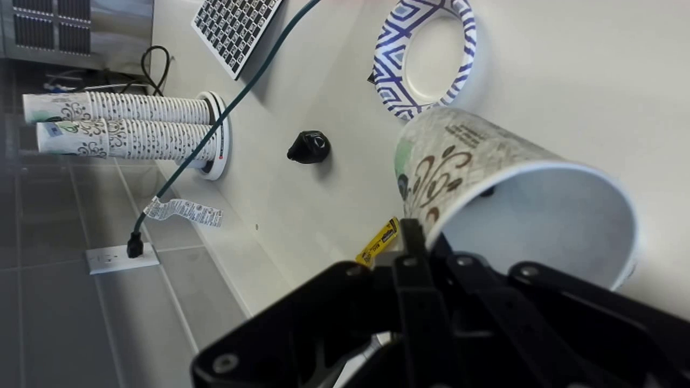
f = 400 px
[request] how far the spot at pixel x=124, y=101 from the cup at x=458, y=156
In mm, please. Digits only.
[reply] 1062
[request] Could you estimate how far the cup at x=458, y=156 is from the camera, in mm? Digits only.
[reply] 166
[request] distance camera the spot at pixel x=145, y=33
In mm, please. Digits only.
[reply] 1738
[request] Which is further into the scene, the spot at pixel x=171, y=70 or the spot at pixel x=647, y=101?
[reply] spot at pixel x=171, y=70
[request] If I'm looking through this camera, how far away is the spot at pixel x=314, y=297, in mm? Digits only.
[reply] 108
